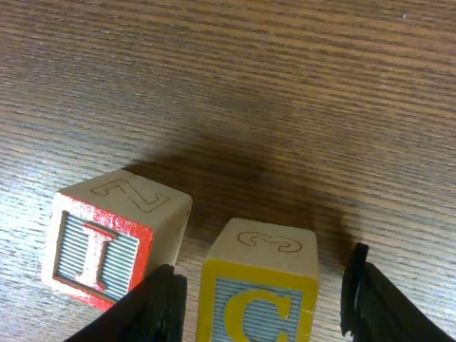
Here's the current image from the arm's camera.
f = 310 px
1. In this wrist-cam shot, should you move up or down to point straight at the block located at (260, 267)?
up
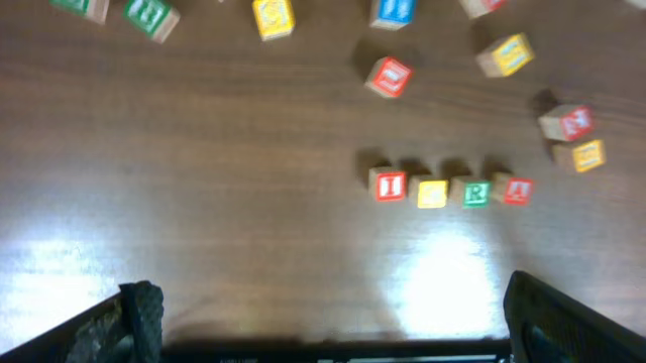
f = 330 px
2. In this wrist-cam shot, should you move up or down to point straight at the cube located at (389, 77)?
up
